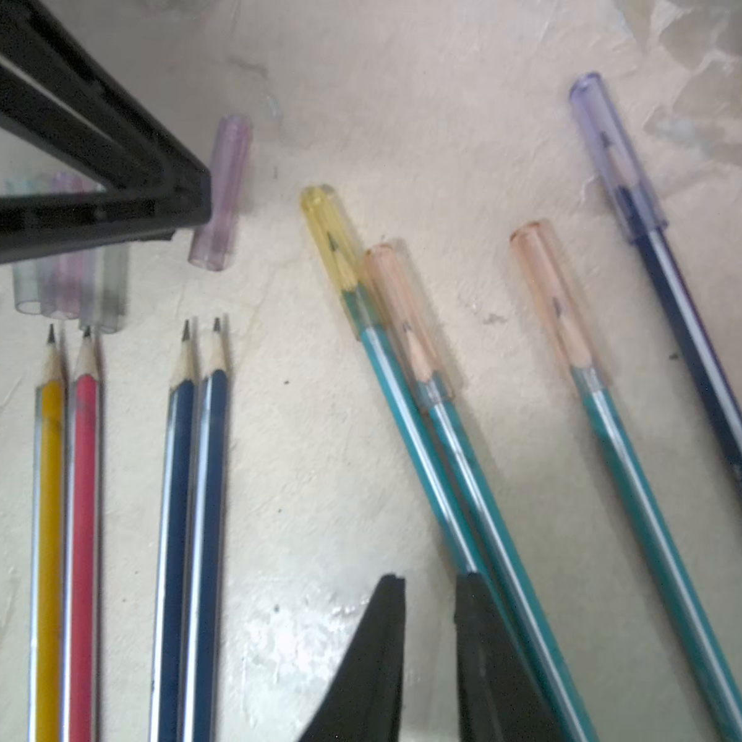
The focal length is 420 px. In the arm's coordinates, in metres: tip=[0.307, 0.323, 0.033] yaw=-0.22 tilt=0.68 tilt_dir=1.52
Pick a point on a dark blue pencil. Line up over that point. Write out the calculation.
Dark blue pencil: at (213, 408)
Spot straight below the gripper: (442, 583)
Offset right in the picture: about -0.068 m
Offset up in the picture: about 0.044 m
Picture right, in the arm's axes = (cos(yaw), sin(yaw)) = (cos(-0.22), sin(-0.22)) = (0.976, -0.218)
Picture up, in the arm's axes = (-sin(yaw), cos(yaw)) = (0.218, 0.976)
Move = offset right * picture right + offset up * picture up = -0.068 * (0.976, -0.218) + 0.044 * (0.218, 0.976) = (-0.057, 0.058) m
Target = tip + move = (0.307, 0.323) + (-0.057, 0.058) = (0.250, 0.381) m
Distance to move = sqrt((-0.057)^2 + 0.058^2) = 0.081 m
Lined up before moving (within 0.02 m)? 0.081 >= 0.02, so no
